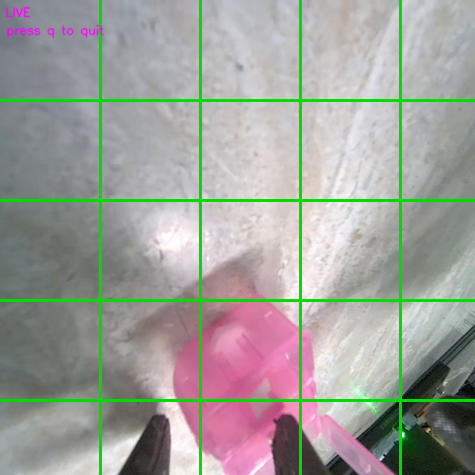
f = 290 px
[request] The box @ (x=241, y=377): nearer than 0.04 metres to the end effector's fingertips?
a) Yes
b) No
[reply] a
